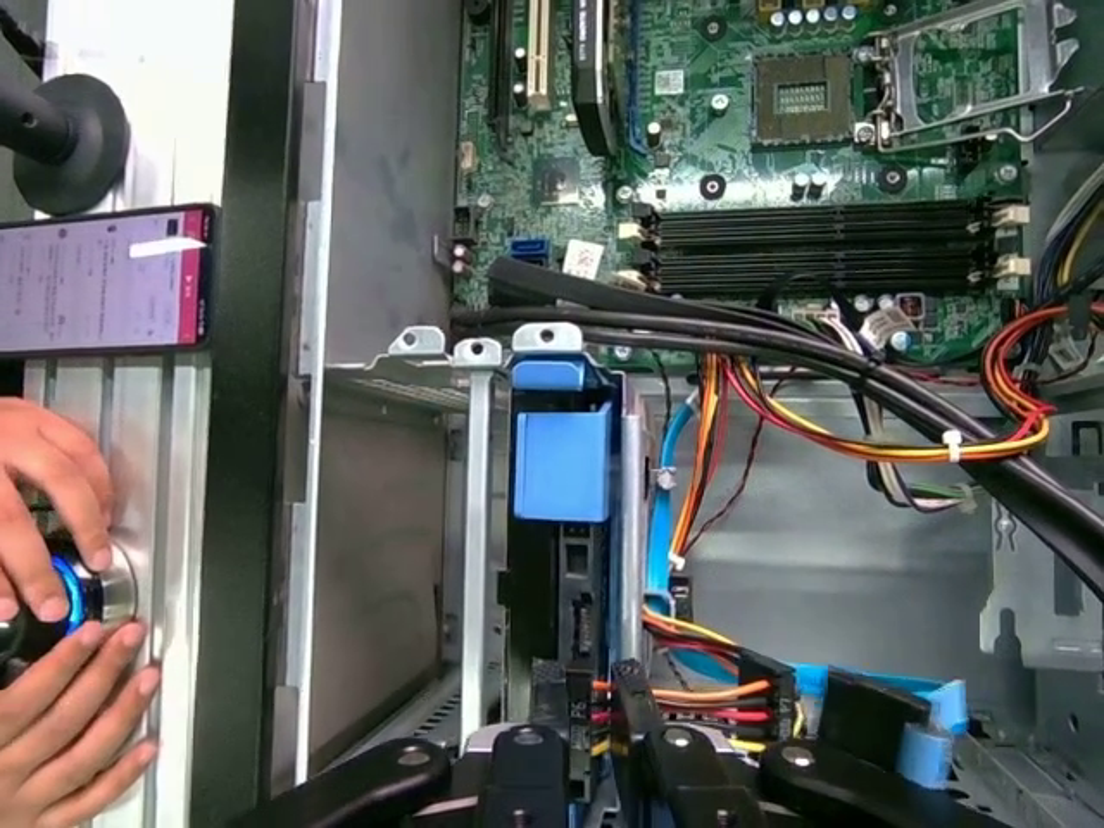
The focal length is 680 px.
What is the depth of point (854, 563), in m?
0.30
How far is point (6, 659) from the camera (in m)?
0.32
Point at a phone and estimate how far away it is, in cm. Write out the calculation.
Location: (104, 278)
Edge pixels: (103, 214), (113, 351)
Size in the image = √((113 - 103)² + (351 - 214)²) = 137 px
Real size ≈ 7.8 cm
Depth = focal length × real size / size in the image = 680 × 7.8 / 137 = 38.7 cm
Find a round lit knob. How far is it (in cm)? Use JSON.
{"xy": [78, 589], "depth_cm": 34.7}
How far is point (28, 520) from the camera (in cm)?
32.8
